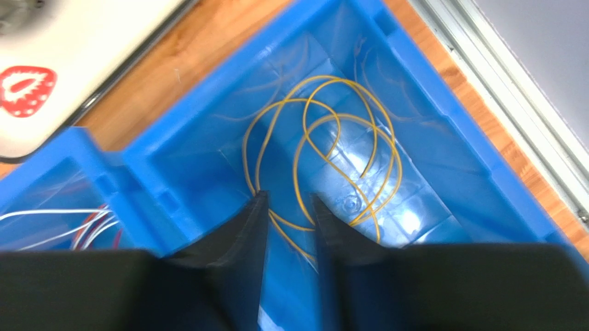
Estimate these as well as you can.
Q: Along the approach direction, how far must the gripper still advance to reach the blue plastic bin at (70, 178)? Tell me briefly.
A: 0.9 inches.
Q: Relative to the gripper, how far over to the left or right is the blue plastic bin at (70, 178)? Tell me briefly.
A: That's 5.2 inches to the left.
